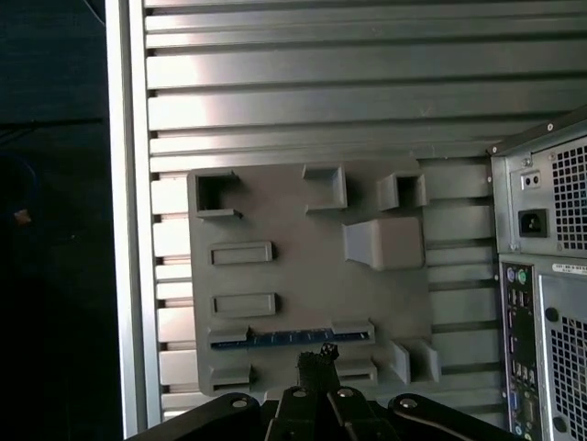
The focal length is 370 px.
The camera sees the surface at column 303, row 288 at a depth of three hundred thirty-four millimetres.
Straight-line distance, the grey holder plate at column 293, row 277 to the surface at column 459, row 363: one hundred seventy-eight millimetres.
Seen from the camera, the surface at column 179, row 200 lies at a depth of three hundred forty-one millimetres.
A string stretched from the surface at column 179, row 200 to the surface at column 393, row 348 would measure two hundred thirty-eight millimetres.
The camera depth at the grey holder plate at column 293, row 277 is three hundred thirty-four millimetres.
Looking through the camera, the surface at column 238, row 175 is about three hundred thirty-seven millimetres away.
The surface at column 259, row 346 lies at roughly three hundred twenty-six millimetres from the camera.
Measured in 3D, the distance from the surface at column 259, row 346 to the surface at column 326, row 115 is two hundred twenty-three millimetres.
